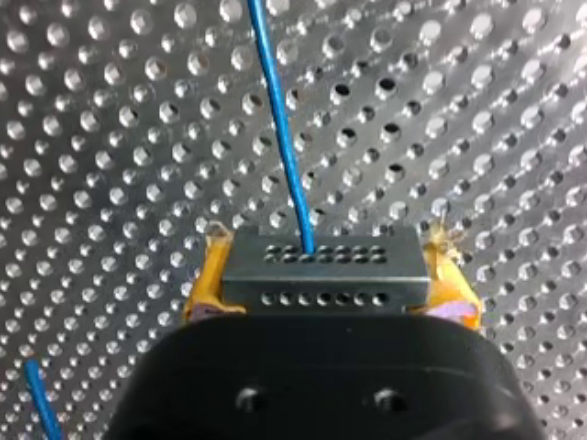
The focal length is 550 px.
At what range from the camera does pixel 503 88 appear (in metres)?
0.227

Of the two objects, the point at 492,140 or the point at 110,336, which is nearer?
the point at 492,140

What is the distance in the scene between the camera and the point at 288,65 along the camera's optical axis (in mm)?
238

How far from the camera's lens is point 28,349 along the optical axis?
0.357m

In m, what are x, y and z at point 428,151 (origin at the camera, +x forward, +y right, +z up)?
(0.245, 0.060, 0.031)

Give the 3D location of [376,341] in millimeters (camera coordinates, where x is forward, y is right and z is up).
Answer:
(82, 13, -18)

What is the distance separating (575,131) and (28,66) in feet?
0.802

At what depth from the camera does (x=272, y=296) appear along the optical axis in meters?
0.112

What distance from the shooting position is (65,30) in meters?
0.252

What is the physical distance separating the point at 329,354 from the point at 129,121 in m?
0.215

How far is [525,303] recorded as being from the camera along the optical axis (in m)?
0.277

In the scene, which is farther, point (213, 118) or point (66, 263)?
point (66, 263)

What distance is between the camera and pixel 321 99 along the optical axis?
0.243 metres

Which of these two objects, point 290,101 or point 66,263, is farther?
point 66,263

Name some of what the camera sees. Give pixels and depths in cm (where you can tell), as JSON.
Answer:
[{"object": "grey rectangular connector", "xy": [321, 266], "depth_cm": 11.2}, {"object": "thin blue cable", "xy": [279, 110]}]

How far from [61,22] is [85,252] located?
120mm

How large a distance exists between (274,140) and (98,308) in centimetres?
15.3

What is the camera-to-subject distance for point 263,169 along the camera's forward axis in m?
0.264
